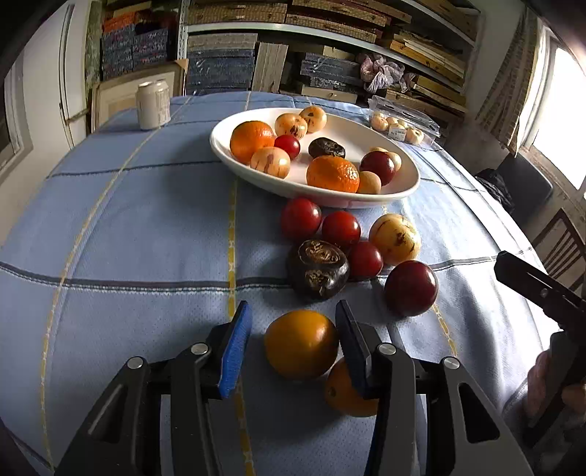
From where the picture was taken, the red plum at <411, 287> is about 5.2 inches away.
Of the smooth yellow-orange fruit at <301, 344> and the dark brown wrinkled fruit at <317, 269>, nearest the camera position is the smooth yellow-orange fruit.
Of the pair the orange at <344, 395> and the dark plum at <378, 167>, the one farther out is the dark plum.
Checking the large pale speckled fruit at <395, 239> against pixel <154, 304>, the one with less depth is pixel <154, 304>.
